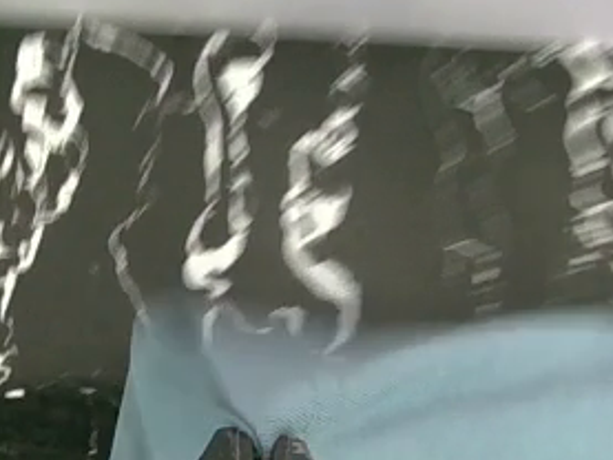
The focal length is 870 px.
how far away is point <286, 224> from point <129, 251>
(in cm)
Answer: 6.1
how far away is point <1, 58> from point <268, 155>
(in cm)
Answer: 10.9
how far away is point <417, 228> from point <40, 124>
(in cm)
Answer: 15.1
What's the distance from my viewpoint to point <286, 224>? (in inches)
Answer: 13.3
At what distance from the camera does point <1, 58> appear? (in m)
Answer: 0.339
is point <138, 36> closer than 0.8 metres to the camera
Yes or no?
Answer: yes
